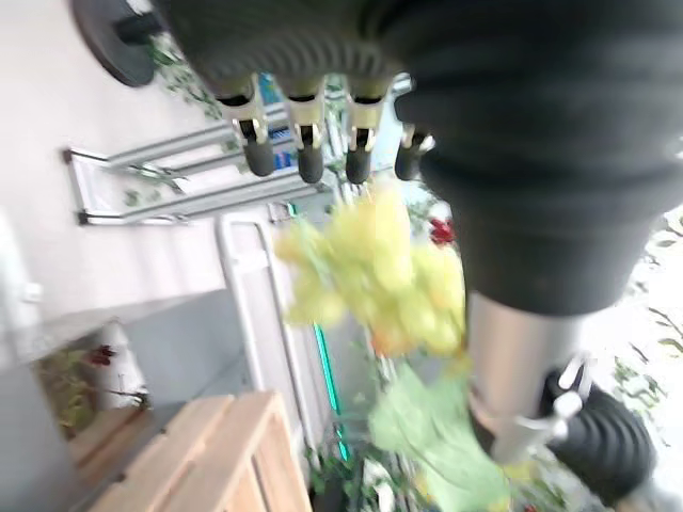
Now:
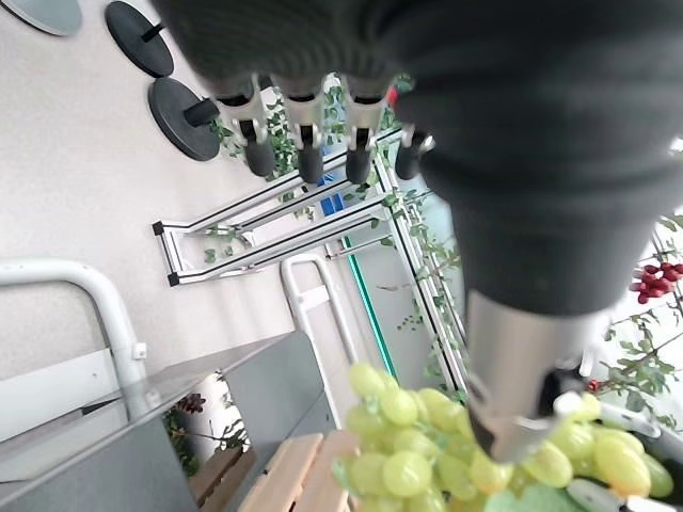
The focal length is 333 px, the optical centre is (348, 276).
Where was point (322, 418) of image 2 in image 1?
[238, 381]
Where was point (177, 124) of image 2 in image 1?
[106, 39]
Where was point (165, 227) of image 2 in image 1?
[77, 156]
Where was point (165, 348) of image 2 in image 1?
[67, 293]
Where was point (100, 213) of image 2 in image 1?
out of view
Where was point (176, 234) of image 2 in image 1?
[90, 166]
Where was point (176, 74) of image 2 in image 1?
out of view
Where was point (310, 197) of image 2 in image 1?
hidden
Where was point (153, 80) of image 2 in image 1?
out of view
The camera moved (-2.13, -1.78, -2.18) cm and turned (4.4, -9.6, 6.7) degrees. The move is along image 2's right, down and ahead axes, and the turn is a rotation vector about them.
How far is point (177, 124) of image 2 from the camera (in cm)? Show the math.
In image 1: (106, 39)
Lens distortion: small
Without the rotation = (106, 39) rotated by (-4.4, 9.6, -6.7) degrees = (171, 119)
Disparity in x = 171 - 177 = -6 px, too small to triangulate
Estimated depth ≈ 122.3 cm
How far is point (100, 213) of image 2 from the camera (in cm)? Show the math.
In image 1: out of view, so can't triangulate
Estimated depth ≈ 88.6 cm
